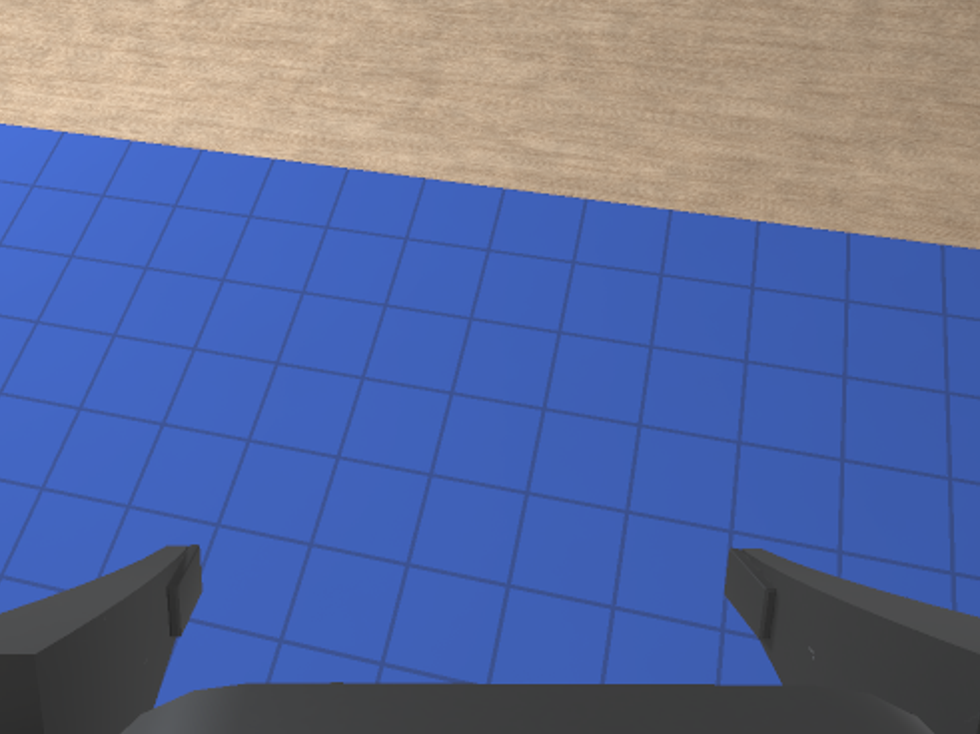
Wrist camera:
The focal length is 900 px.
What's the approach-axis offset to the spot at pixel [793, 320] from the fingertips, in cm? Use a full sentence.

The forward offset of the spot at pixel [793, 320] from the gripper's fingertips along the gripper's pointing direction is 33.2 cm.

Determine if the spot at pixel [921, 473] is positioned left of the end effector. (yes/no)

no

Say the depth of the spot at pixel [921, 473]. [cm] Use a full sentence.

The depth of the spot at pixel [921, 473] is 43.0 cm.

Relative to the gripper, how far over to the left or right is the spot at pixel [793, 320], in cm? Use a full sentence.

The off-center distance of the spot at pixel [793, 320] from the gripper centerline is 19.7 cm to the right.

